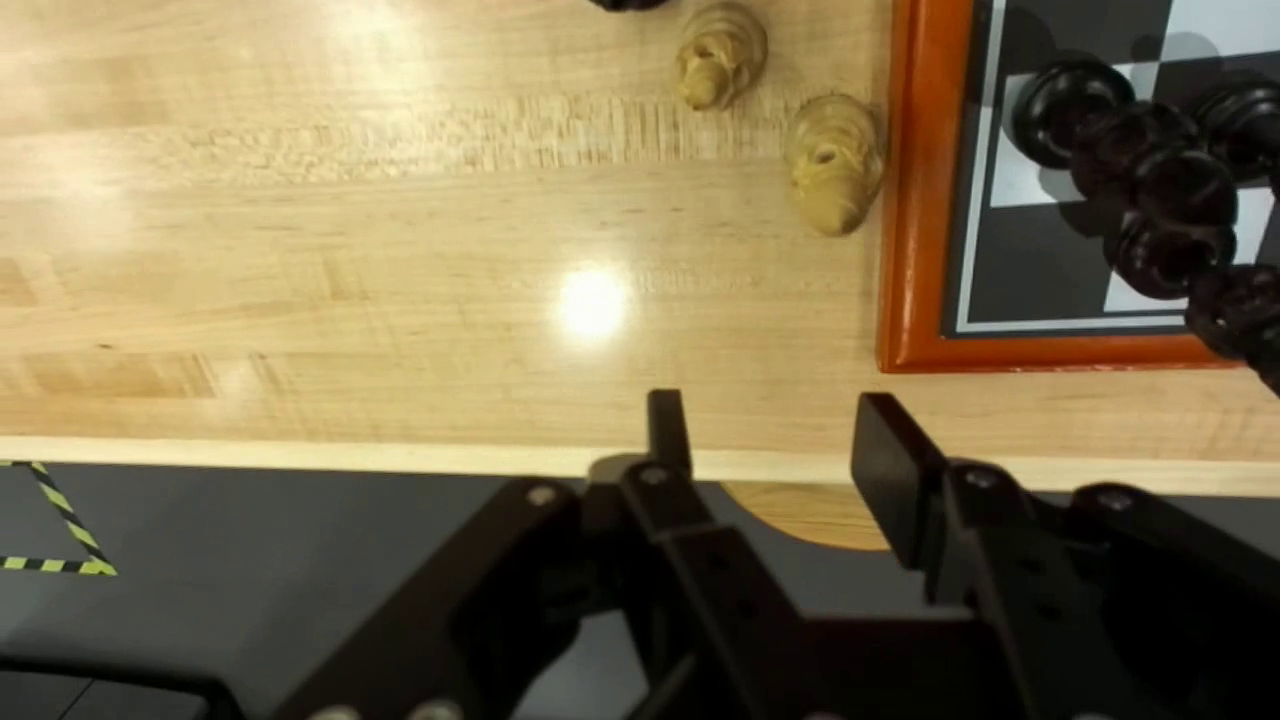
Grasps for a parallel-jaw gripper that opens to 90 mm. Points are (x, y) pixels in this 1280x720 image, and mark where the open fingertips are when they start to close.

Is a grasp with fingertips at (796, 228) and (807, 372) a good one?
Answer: No

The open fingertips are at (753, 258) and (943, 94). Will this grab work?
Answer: Yes

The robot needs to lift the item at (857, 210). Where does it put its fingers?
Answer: [[829, 259], [842, 79]]

